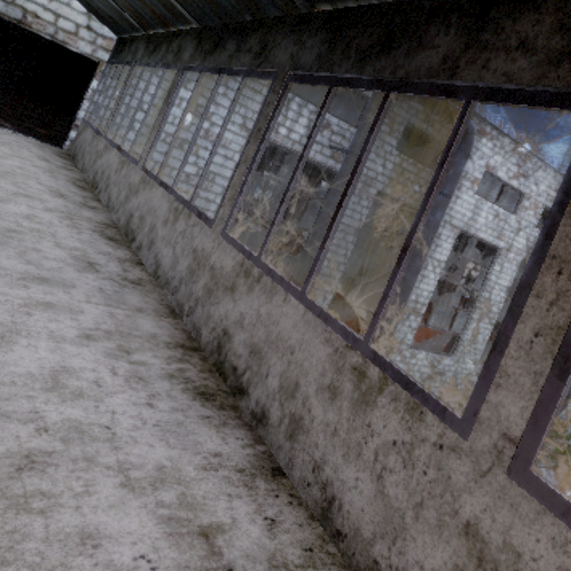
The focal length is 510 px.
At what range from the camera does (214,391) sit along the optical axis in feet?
12.1

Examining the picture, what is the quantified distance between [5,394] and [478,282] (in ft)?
71.2

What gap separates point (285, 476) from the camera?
3.01m

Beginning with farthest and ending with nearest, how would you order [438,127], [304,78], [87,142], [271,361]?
[438,127]
[87,142]
[304,78]
[271,361]

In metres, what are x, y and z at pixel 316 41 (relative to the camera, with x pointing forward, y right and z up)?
(4.00, 0.25, 2.01)

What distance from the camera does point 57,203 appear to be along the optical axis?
7213 mm

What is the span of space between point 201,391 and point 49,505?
4.57ft

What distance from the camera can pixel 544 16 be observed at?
2.14m

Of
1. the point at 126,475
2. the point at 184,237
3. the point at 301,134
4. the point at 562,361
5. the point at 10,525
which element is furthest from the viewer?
the point at 301,134

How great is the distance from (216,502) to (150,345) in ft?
5.41

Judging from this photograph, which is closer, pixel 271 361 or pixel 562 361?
pixel 562 361

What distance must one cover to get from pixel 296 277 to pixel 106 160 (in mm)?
7434

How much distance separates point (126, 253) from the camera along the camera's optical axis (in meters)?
6.15

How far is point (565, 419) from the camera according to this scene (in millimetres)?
26811

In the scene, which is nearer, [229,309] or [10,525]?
[10,525]

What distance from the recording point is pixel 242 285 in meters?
4.01

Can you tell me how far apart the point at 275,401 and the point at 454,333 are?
19.5 meters

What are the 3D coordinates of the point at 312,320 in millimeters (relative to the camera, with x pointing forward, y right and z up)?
(3155, 184, -194)

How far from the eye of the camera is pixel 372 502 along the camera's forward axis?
8.07 feet

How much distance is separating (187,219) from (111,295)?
41.3 inches

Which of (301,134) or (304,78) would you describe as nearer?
(304,78)

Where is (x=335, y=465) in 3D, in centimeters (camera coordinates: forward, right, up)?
(272, 27, -88)

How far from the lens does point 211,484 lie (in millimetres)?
2730
